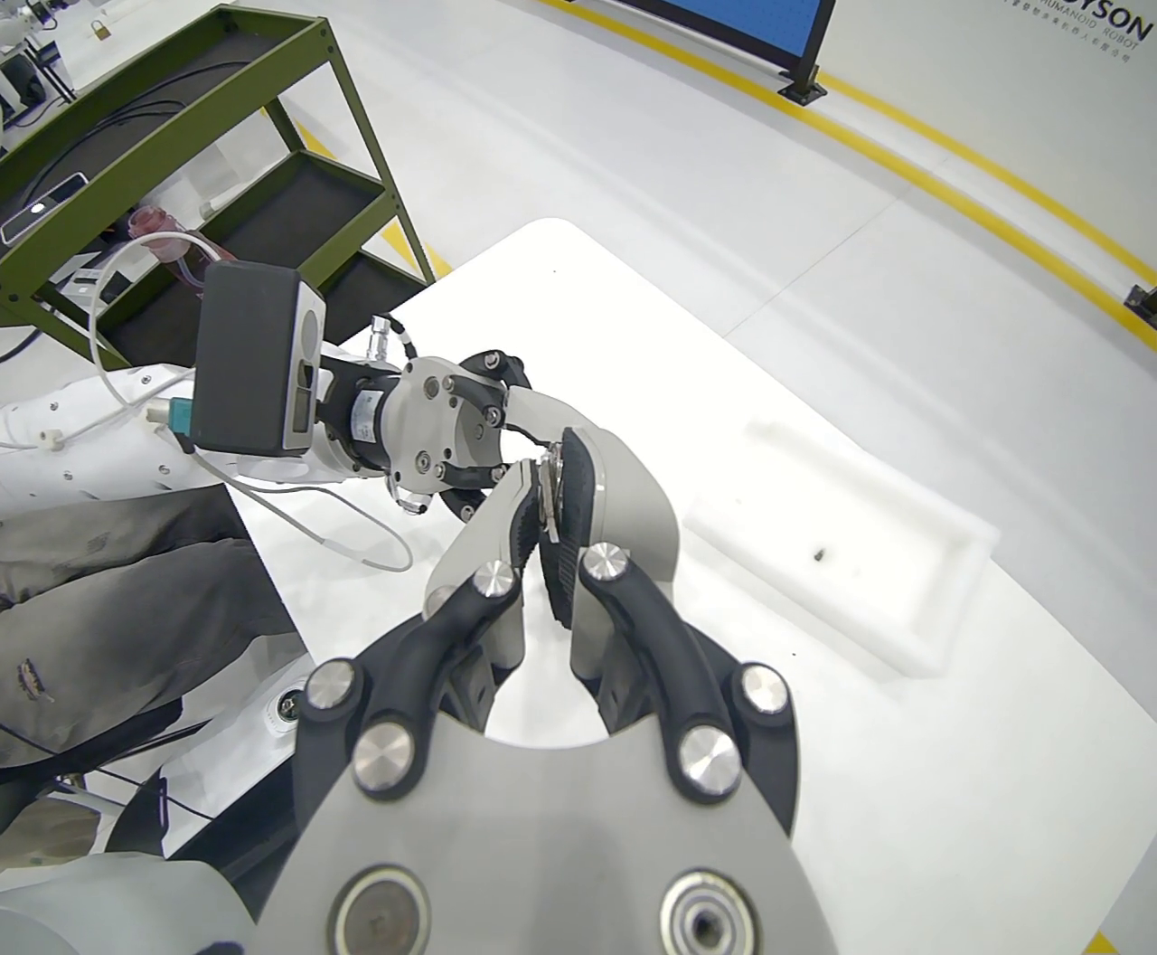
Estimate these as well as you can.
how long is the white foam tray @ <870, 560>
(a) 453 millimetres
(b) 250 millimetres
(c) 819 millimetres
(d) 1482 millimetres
b
